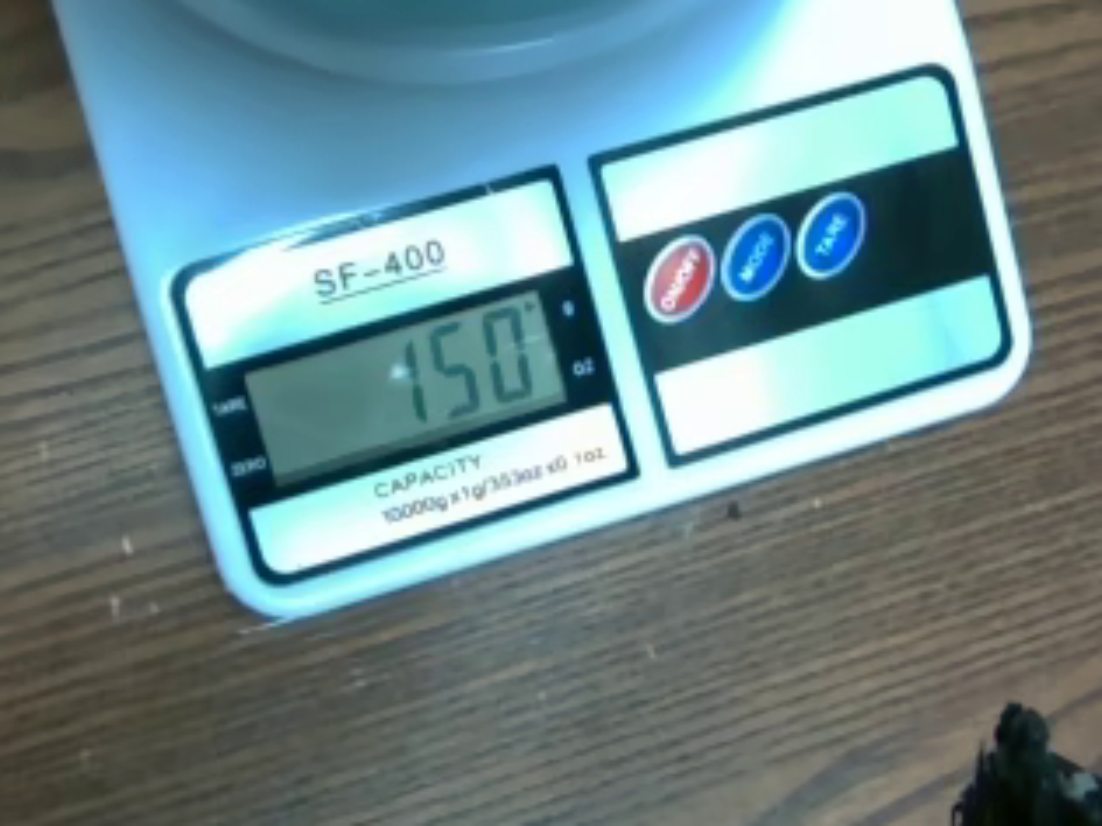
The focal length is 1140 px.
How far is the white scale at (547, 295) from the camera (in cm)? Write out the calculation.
Real size ≈ 15.2 cm
Opposite edges: (123, 251), (958, 15)
Size in pixels = √((958 - 123)² + (251 - 15)²) = 868 px
Depth = focal length × real size / size in pixels = 1140 × 15.2 / 868 = 20.0 cm
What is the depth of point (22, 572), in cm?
20.4
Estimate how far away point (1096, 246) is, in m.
0.226
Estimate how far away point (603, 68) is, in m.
0.195
